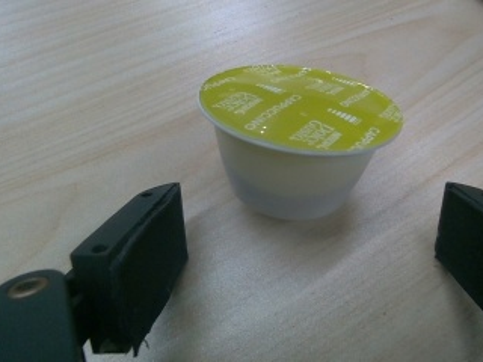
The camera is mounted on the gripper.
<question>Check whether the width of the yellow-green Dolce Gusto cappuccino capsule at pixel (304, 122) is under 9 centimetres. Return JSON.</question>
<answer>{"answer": true}</answer>
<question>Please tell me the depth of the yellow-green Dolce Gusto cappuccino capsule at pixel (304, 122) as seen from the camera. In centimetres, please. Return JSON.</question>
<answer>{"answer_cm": 7.9}</answer>
